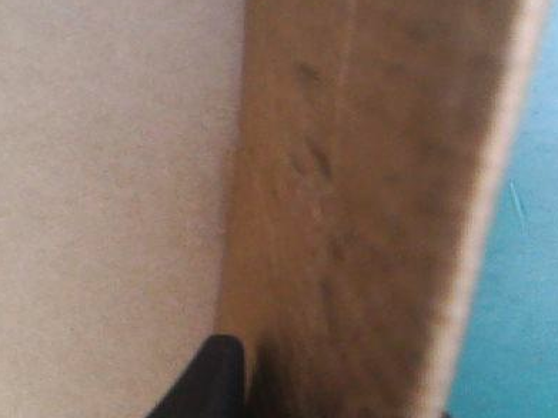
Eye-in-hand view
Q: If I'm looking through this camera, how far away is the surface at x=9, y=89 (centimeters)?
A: 16.5 cm.
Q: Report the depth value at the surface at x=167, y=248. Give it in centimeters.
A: 17.1 cm.
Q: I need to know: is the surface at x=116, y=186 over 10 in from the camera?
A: No.
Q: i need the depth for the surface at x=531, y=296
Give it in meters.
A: 0.171 m.
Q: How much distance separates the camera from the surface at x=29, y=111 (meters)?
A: 0.166 m.
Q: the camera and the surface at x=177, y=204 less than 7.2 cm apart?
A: No.
